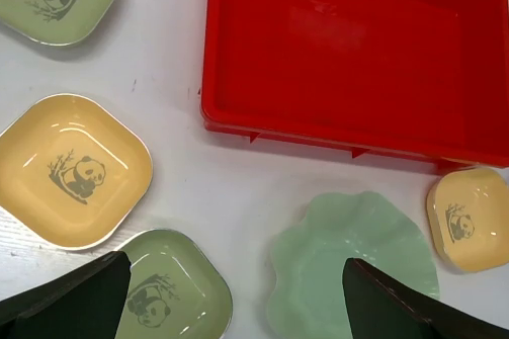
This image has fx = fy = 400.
### Any idea how wide the yellow plate at <66, 169> is, in millimeters? Answer in JSON.
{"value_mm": 142}

### Which is closest to the camera between the beige plate at <471, 209> and the green panda plate at <58, 7>? Answer in JSON.
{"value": "green panda plate"}

### Camera distance of the yellow plate at <66, 169>, in millimeters? Answer in JSON.
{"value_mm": 429}

